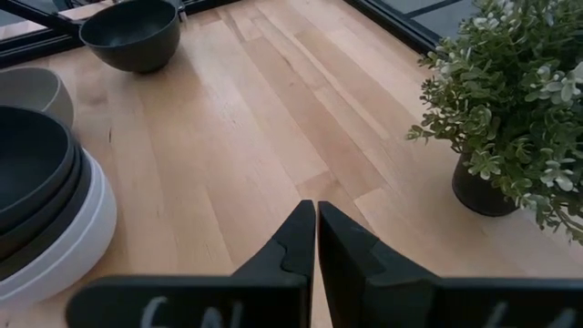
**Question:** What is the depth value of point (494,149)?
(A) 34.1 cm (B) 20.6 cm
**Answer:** (B) 20.6 cm

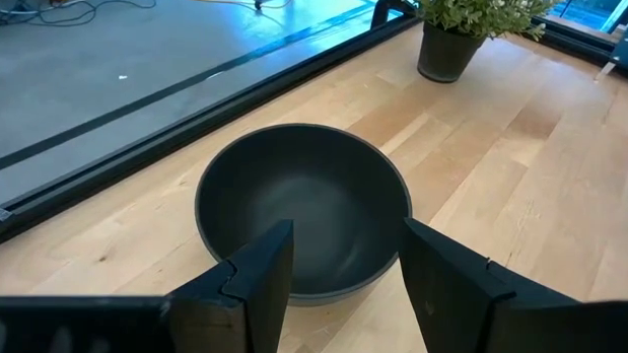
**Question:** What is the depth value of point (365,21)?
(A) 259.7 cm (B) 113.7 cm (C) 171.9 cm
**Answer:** (A) 259.7 cm

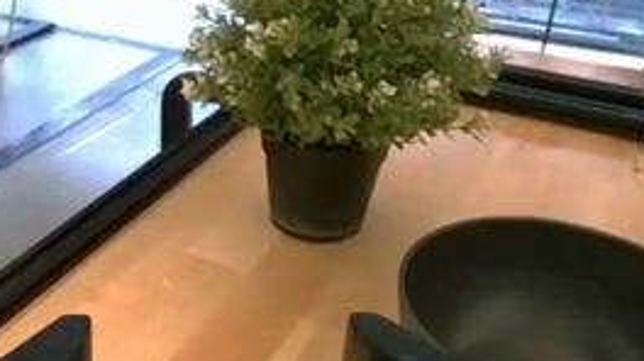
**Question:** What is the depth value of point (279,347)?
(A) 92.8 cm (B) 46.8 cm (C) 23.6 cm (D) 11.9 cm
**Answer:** (B) 46.8 cm

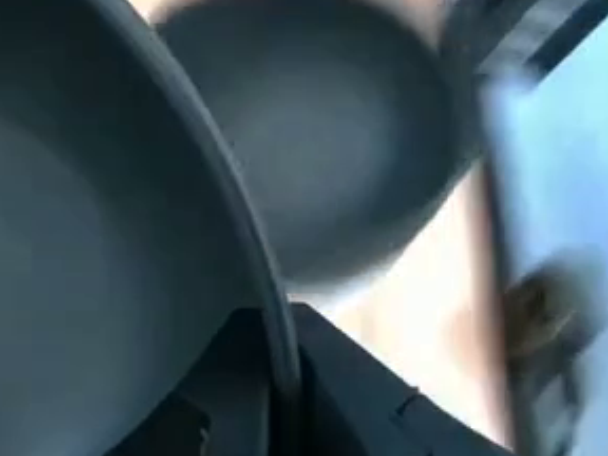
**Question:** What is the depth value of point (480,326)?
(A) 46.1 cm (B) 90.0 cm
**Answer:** (A) 46.1 cm

